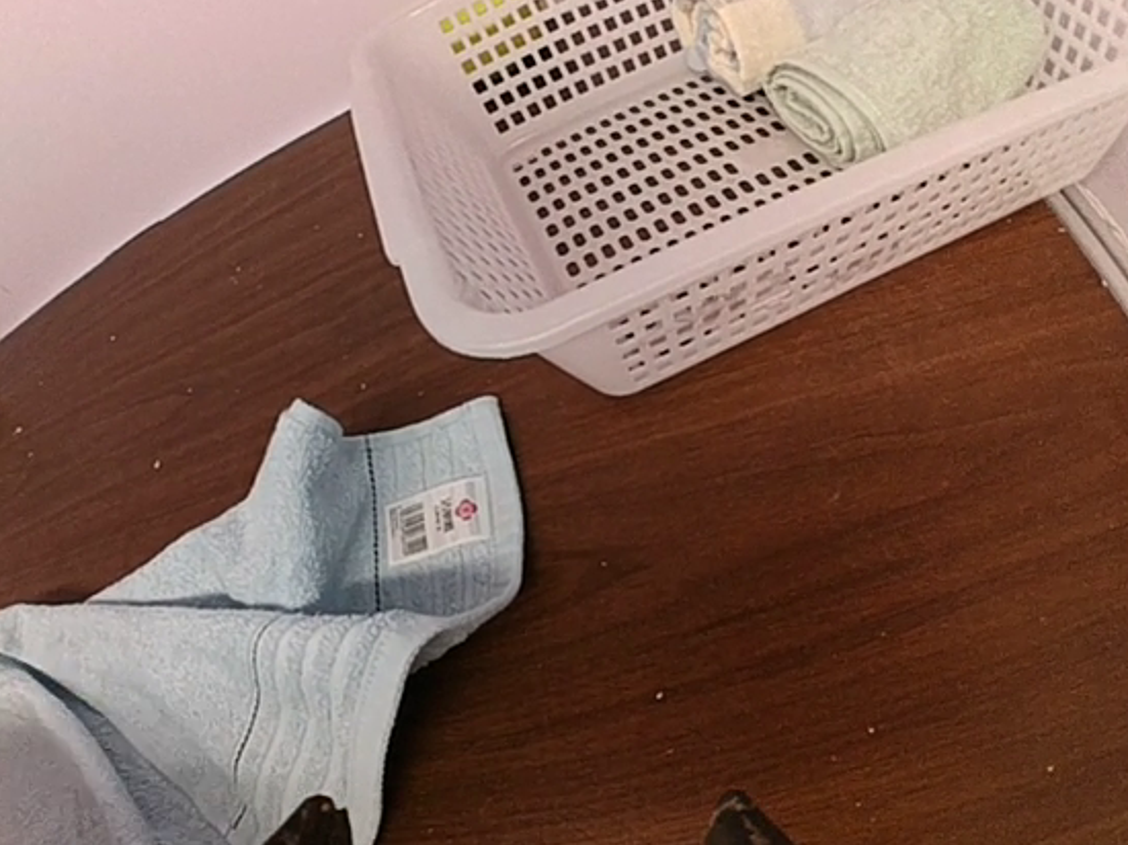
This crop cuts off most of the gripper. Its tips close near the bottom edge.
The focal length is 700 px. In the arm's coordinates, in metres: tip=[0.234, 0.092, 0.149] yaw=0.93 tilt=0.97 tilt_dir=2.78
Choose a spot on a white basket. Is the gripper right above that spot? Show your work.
White basket: at (606, 216)
Going straight down, the gripper lands at: (687, 812)
Offset right in the image ≈ -0.005 m
Offset up in the image ≈ 0.267 m
Image right, in the arm's axes = (cos(yaw), sin(yaw)) = (cos(0.93), sin(0.93)) = (0.598, 0.802)
Image up, in the arm's axes = (-sin(yaw), cos(yaw)) = (-0.802, 0.598)
Move = offset right × image right + offset up × image up = -0.005 × (0.598, 0.802) + 0.267 × (-0.802, 0.598) = (-0.217, 0.156) m
Goal = tip + move = (0.234, 0.092) + (-0.217, 0.156) = (0.017, 0.248) m
Length of the move = √((-0.217)² + 0.156²) = 0.267 m
Lined up (within 0.02 m)? 0.267 ≥ 0.02, so no
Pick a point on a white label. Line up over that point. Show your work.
White label: at (441, 519)
Going straight down, the gripper lands at: (687, 812)
Offset right in the image ≈ -0.092 m
Offset up in the image ≈ 0.123 m
Image right, in the arm's axes = (cos(yaw), sin(yaw)) = (cos(0.93), sin(0.93)) = (0.598, 0.802)
Image up, in the arm's axes = (-sin(yaw), cos(yaw)) = (-0.802, 0.598)
Move = offset right × image right + offset up × image up = -0.092 × (0.598, 0.802) + 0.123 × (-0.802, 0.598) = (-0.154, 0.000) m
Goal = tip + move = (0.234, 0.092) + (-0.154, 0.000) = (0.080, 0.092) m
Length of the move = √((-0.154)² + 0.000²) = 0.154 m
Lined up before moving (within 0.02 m)? 0.154 ≥ 0.02, so no
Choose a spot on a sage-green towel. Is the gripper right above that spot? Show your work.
Sage-green towel: at (950, 44)
Going straight down, the gripper lands at: (687, 812)
Offset right in the image ≈ 0.179 m
Offset up in the image ≈ 0.273 m
Image right, in the arm's axes = (cos(yaw), sin(yaw)) = (cos(0.93), sin(0.93)) = (0.598, 0.802)
Image up, in the arm's axes = (-sin(yaw), cos(yaw)) = (-0.802, 0.598)
Move = offset right × image right + offset up × image up = 0.179 × (0.598, 0.802) + 0.273 × (-0.802, 0.598) = (-0.112, 0.307) m
Goal = tip + move = (0.234, 0.092) + (-0.112, 0.307) = (0.122, 0.399) m
Length of the move = √((-0.112)² + 0.307²) = 0.327 m
Lined up (within 0.02 m)? 0.327 ≥ 0.02, so no
